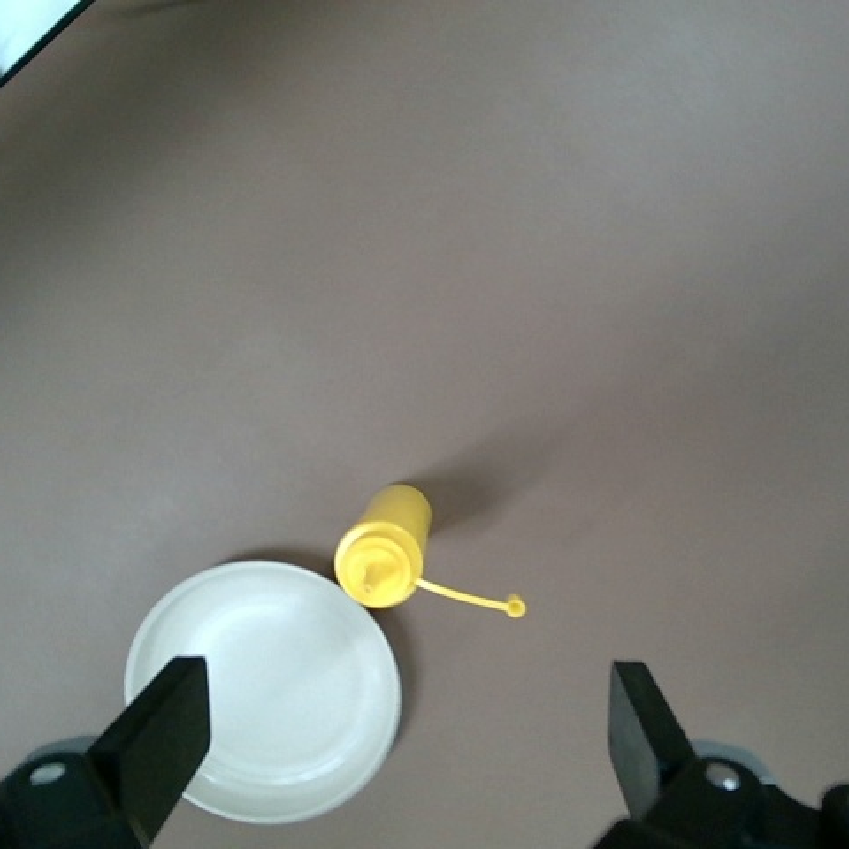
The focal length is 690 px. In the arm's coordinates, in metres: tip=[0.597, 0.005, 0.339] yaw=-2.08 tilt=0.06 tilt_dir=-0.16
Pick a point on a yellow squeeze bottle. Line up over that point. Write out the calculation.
Yellow squeeze bottle: pixel (381, 549)
Where the gripper would land: (453, 480)
Error right in the image ≈ -0.035 m
Error up in the image ≈ -0.016 m
Image right, in the arm's axes = (cos(yaw), sin(yaw)) = (cos(-2.08), sin(-2.08)) = (-0.487, -0.873)
Image up, in the arm's axes = (-sin(yaw), cos(yaw)) = (0.873, -0.487)
Move = error right × image right + error up × image up = -0.035 × (-0.487, -0.873) + (-0.016) × (0.873, -0.487) = (0.003, 0.038) m
Target = tip + move = (0.597, 0.005) + (0.003, 0.038) = (0.600, 0.043) m
Distance to move = √(0.003² + 0.038²) = 0.038 m
Lined up before the move (within 0.02 m)? 0.038 ≥ 0.02, so no
